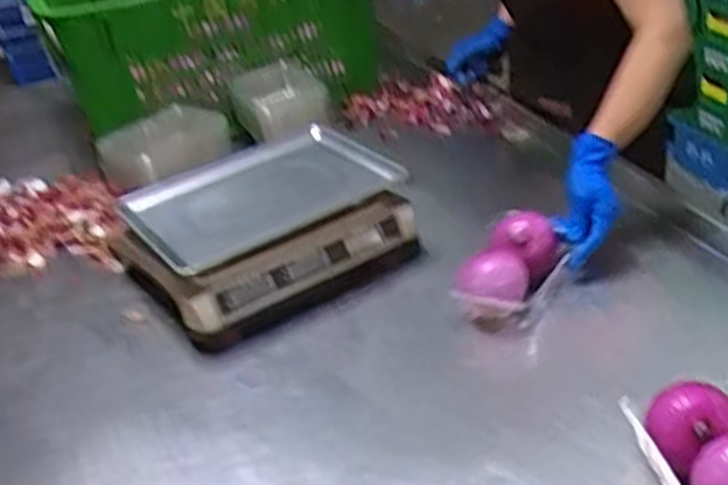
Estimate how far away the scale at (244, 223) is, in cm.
126.2
